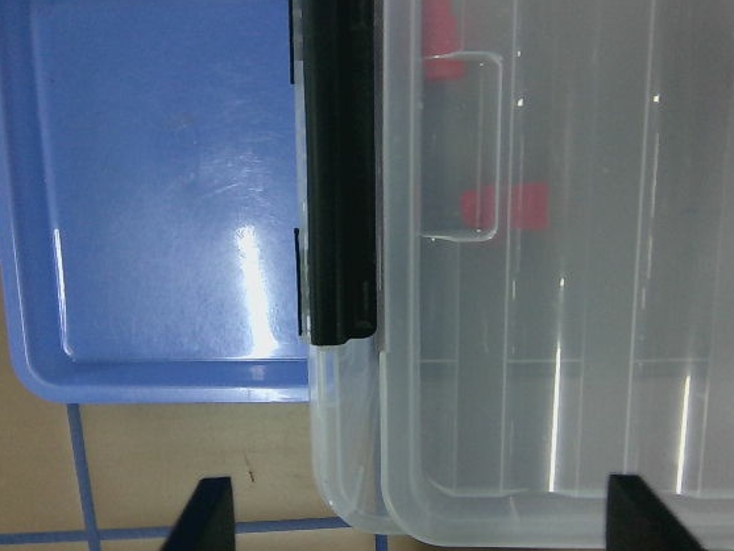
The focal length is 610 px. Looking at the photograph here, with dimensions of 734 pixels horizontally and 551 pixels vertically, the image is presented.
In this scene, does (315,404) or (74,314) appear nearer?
(315,404)

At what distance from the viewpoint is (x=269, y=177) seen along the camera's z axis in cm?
45.2

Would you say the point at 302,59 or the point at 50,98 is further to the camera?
the point at 50,98

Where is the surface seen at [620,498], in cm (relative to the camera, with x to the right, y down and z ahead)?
(5.7, 5.0, 13.8)

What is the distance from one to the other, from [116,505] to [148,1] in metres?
0.393

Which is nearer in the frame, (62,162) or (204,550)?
(204,550)

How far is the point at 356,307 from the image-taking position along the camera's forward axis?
0.295 meters

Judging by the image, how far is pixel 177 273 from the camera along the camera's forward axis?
1.534 ft

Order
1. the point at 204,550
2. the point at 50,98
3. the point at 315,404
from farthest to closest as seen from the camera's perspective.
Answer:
the point at 50,98 → the point at 315,404 → the point at 204,550

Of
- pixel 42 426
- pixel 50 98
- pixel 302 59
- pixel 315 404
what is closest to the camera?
pixel 302 59

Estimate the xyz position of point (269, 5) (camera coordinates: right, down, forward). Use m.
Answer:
(-0.069, -0.191, 0.428)

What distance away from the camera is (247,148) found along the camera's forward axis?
448 mm

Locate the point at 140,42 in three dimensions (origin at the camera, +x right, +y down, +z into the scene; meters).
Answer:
(-0.163, -0.167, 0.436)

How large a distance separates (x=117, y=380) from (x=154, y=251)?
10.2 centimetres

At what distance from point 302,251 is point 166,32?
241mm

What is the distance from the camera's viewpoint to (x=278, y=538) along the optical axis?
508mm

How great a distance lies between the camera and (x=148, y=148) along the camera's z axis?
17.72 inches

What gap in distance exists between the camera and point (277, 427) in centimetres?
48.9

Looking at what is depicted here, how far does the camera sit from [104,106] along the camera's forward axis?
445 mm

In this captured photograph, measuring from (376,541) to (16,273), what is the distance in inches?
13.64

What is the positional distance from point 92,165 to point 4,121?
0.063 meters

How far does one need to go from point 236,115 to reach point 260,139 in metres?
0.024

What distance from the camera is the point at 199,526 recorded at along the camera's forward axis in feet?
0.400
